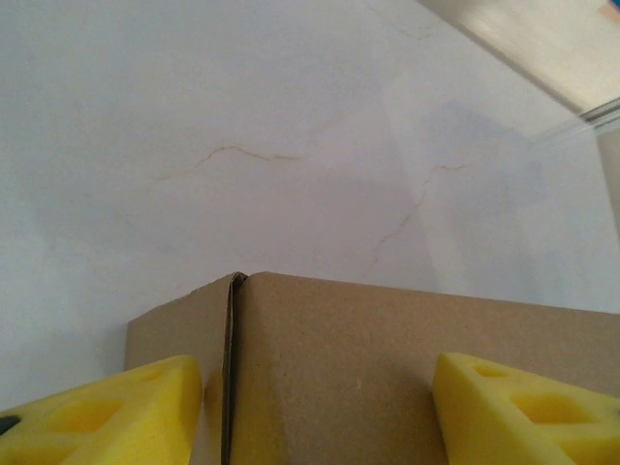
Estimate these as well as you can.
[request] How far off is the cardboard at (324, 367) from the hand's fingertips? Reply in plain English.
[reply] Distance is 1.0 centimeters.
